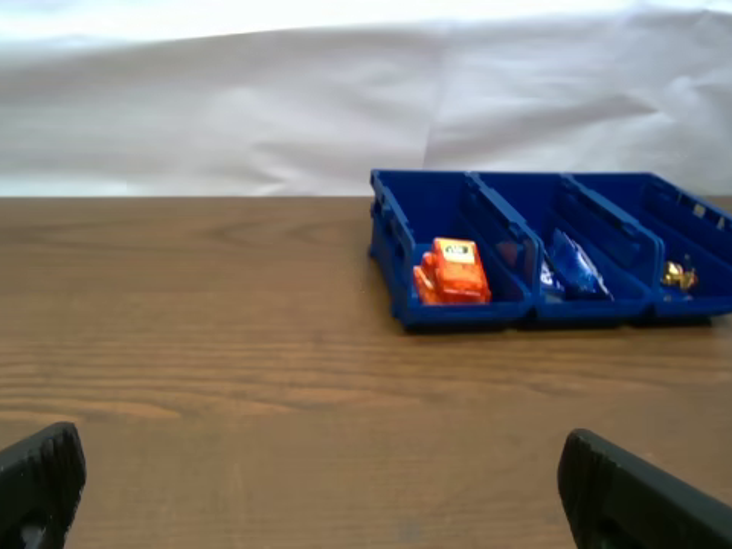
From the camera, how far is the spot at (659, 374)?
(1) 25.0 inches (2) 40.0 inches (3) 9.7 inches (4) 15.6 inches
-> (4) 15.6 inches
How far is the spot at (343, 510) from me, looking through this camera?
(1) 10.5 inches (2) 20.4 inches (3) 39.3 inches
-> (1) 10.5 inches
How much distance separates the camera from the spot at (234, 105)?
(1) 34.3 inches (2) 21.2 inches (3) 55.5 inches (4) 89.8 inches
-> (2) 21.2 inches
